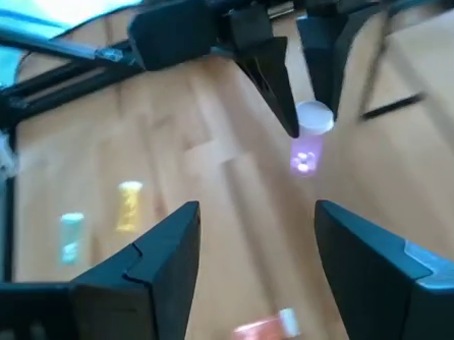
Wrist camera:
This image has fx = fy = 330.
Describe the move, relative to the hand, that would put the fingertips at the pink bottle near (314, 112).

Roughly 4.8cm to the right, 0.3cm up and 13.5cm forward.

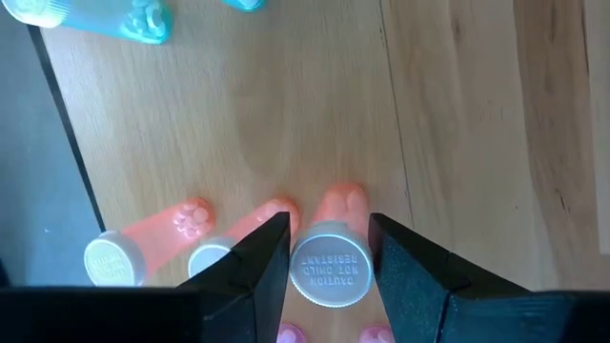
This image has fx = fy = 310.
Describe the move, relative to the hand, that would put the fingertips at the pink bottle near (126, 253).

Roughly 8.6cm to the left, 2.0cm down and 1.2cm forward.

